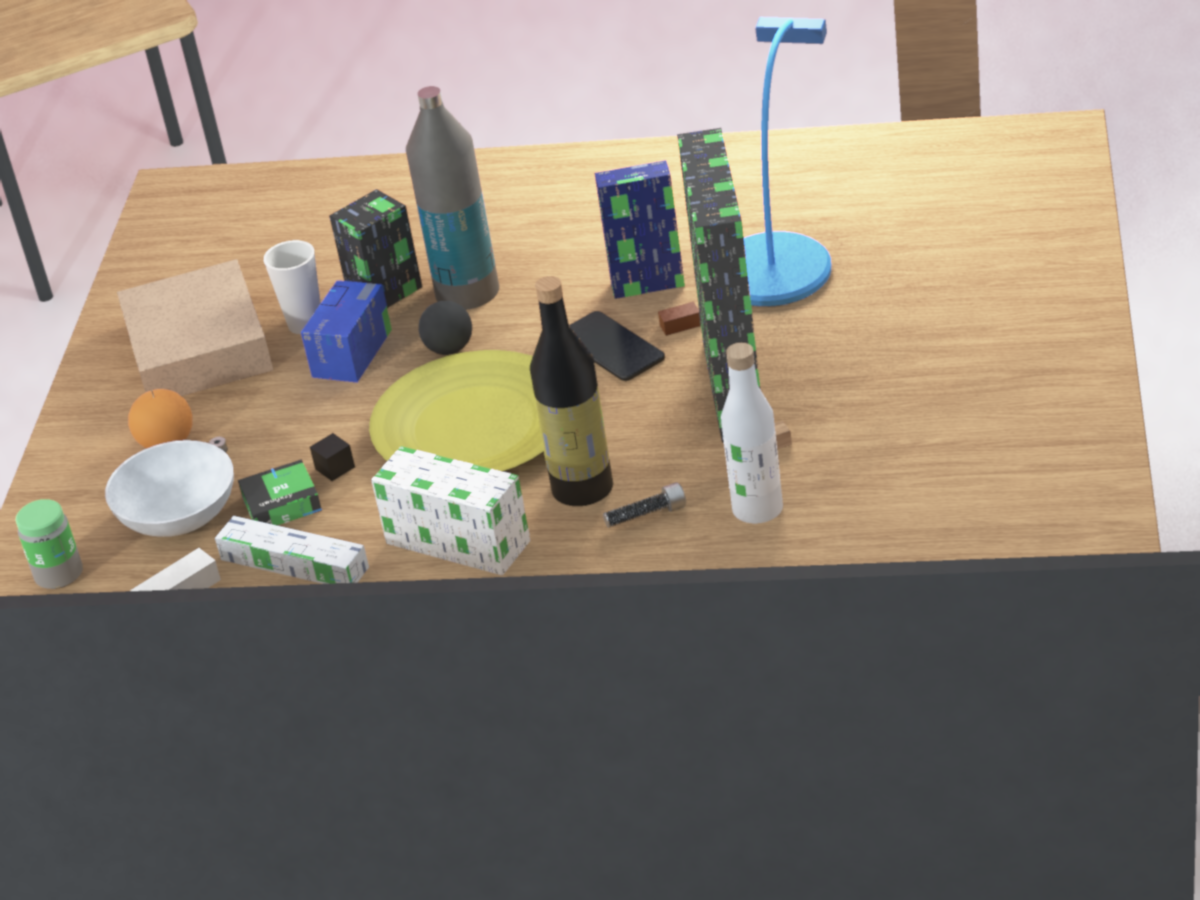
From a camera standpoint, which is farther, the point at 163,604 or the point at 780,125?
the point at 780,125

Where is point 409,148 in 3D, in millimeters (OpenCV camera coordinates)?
(-245, -388, 3298)

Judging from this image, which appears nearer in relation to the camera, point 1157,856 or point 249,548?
point 1157,856

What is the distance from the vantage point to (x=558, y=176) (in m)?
3.651

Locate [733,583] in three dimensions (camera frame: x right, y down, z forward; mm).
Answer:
(132, 132, 2535)

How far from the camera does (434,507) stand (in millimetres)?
2976

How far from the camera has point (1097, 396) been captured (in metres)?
3.113

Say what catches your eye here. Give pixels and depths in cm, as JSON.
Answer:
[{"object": "phone", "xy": [616, 346], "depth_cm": 330.2}, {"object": "box", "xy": [640, 229], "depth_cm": 333.6}]

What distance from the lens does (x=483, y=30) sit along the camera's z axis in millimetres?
5367

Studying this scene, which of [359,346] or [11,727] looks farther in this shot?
[359,346]

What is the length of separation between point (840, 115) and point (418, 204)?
1.763 metres

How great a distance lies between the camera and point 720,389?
121.35 inches

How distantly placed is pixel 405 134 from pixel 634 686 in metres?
2.626

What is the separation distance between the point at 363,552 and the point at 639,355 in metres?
0.487

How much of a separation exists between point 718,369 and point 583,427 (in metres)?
0.186

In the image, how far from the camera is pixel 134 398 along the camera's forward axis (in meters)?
3.361

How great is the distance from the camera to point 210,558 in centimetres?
303.6

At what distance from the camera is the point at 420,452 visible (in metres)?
3.029
